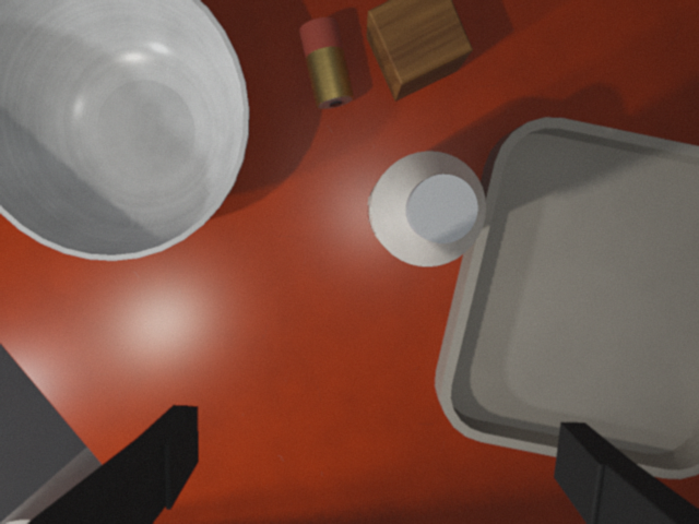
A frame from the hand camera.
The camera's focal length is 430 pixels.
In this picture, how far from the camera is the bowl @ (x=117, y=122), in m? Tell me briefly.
Measured from the camera, the bowl @ (x=117, y=122) is 0.303 metres away.
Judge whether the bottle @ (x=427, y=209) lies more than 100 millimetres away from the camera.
yep
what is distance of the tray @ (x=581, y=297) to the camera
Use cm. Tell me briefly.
Measured from the camera, the tray @ (x=581, y=297) is 31.4 centimetres away.
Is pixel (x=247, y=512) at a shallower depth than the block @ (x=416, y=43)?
nope
